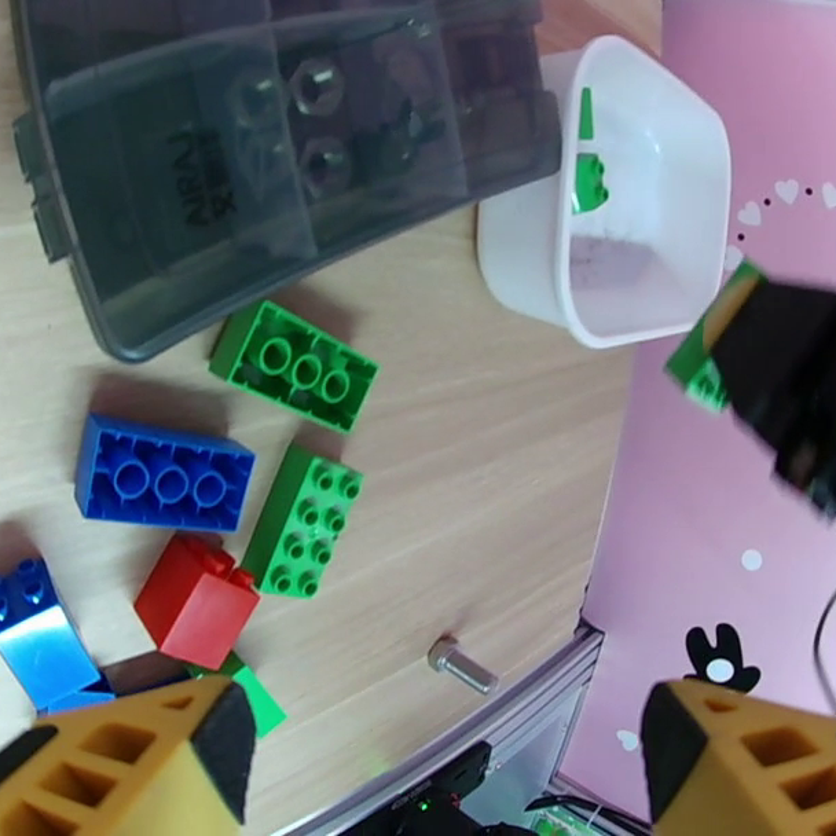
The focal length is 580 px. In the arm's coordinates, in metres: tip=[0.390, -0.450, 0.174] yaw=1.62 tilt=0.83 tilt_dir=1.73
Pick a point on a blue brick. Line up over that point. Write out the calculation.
Blue brick: at (142, 475)
Where the gripper would land: (148, 466)
Error right in the picture ≈ -0.002 m
Error up in the picture ≈ -0.003 m
Picture right, in the arm's axes = (cos(yaw), sin(yaw)) = (cos(1.62), sin(1.62)) = (-0.049, 0.999)
Picture up, in the arm's axes = (-sin(yaw), cos(yaw)) = (-0.999, -0.049)
Move = error right * picture right + error up * picture up = -0.002 * (-0.049, 0.999) + (-0.003) * (-0.999, -0.049) = (0.003, -0.002) m
Target = tip + move = (0.390, -0.450) + (0.003, -0.002) = (0.393, -0.452) m
Length of the move = sqrt(0.003^2 + (-0.002)^2) = 0.004 m
Lined up before moving (within 0.02 m)? 0.004 < 0.02, so yes
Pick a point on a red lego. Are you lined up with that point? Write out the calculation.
Red lego: at (195, 602)
Where the gripper would land: (148, 466)
Error right in the picture ≈ 0.002 m
Error up in the picture ≈ -0.054 m
Picture right, in the arm's axes = (cos(yaw), sin(yaw)) = (cos(1.62), sin(1.62)) = (-0.049, 0.999)
Picture up, in the arm's axes = (-sin(yaw), cos(yaw)) = (-0.999, -0.049)
Move = error right * picture right + error up * picture up = 0.002 * (-0.049, 0.999) + (-0.054) * (-0.999, -0.049) = (0.054, 0.005) m
Target = tip + move = (0.390, -0.450) + (0.054, 0.005) = (0.444, -0.445) m
Length of the move = sqrt(0.054^2 + 0.005^2) = 0.054 m
Lined up (within 0.02 m)? 0.054 >= 0.02, so no
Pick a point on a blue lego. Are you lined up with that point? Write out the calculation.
Blue lego: at (32, 631)
Where the gripper would land: (148, 466)
Error right in the picture ≈ -0.062 m
Error up in the picture ≈ -0.038 m
Picture right, in the arm's axes = (cos(yaw), sin(yaw)) = (cos(1.62), sin(1.62)) = (-0.049, 0.999)
Picture up, in the arm's axes = (-sin(yaw), cos(yaw)) = (-0.999, -0.049)
Move = error right * picture right + error up * picture up = -0.062 * (-0.049, 0.999) + (-0.038) * (-0.999, -0.049) = (0.041, -0.060) m
Target = tip + move = (0.390, -0.450) + (0.041, -0.060) = (0.431, -0.510) m
Length of the move = sqrt(0.041^2 + (-0.060)^2) = 0.073 m
Lined up (within 0.02 m)? 0.073 >= 0.02, so no
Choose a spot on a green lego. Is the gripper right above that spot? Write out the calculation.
Green lego: at (272, 355)
Where the gripper would land: (148, 466)
Error right in the picture ≈ 0.057 m
Error up in the picture ≈ 0.025 m
Picture right, in the arm's axes = (cos(yaw), sin(yaw)) = (cos(1.62), sin(1.62)) = (-0.049, 0.999)
Picture up, in the arm's axes = (-sin(yaw), cos(yaw)) = (-0.999, -0.049)
Move = error right * picture right + error up * picture up = 0.057 * (-0.049, 0.999) + 0.025 * (-0.999, -0.049) = (-0.028, 0.056) m
Target = tip + move = (0.390, -0.450) + (-0.028, 0.056) = (0.362, -0.394) m
Length of the move = sqrt((-0.028)^2 + 0.056^2) = 0.063 m
Lined up (within 0.02 m)? 0.063 >= 0.02, so no
